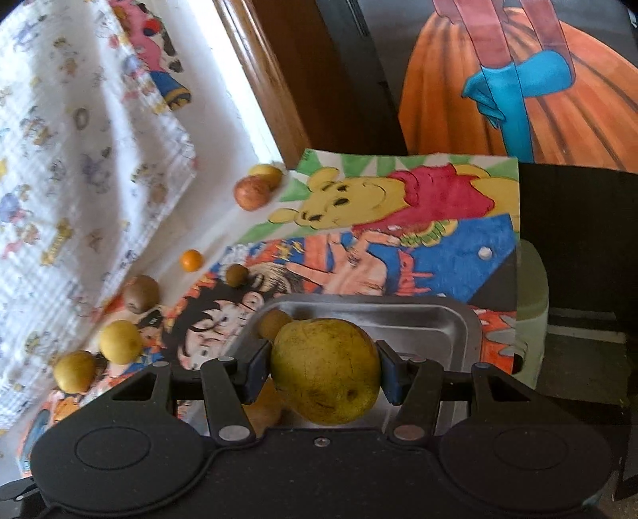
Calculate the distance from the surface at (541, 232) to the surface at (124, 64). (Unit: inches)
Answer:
I'd say 36.6 in.
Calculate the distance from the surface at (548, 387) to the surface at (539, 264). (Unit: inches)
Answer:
I'd say 15.4 in.
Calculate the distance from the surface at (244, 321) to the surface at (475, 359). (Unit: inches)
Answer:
I'd say 8.5 in.
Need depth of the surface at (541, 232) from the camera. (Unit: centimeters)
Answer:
That's 58.8 cm.
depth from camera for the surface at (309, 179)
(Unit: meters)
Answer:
That's 0.502 m.
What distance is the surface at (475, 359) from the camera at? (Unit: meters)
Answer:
That's 0.159 m.
